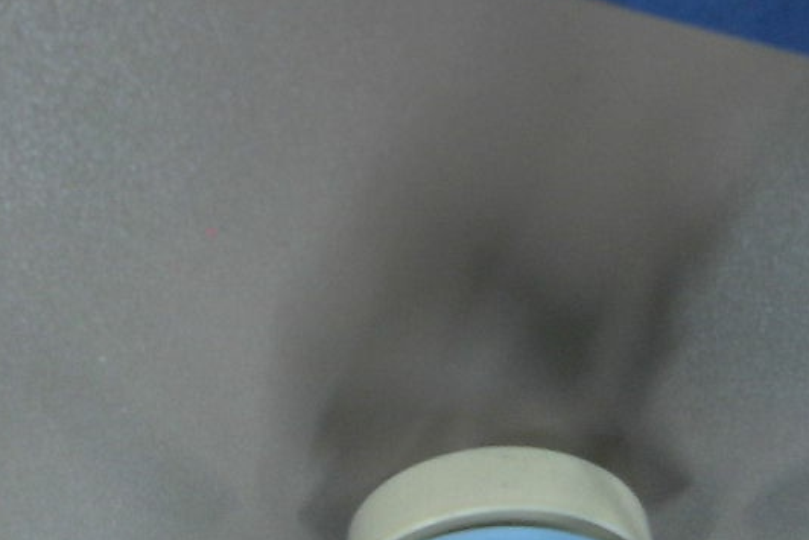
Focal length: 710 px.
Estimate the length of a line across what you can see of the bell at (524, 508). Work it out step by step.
True span ≈ 6.0 cm
Edge pixels: (359, 508), (642, 508)
Apparent span = 642 − 359 = 283 px
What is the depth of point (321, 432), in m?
0.154
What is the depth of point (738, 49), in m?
0.108
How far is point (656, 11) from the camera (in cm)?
10.5
